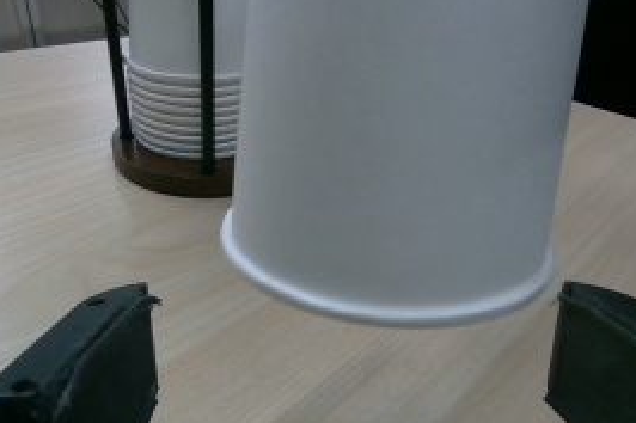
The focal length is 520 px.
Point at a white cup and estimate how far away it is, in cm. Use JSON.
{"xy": [410, 87], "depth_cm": 8.3}
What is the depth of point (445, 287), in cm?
9.4
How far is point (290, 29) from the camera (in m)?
0.088
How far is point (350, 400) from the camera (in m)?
0.176
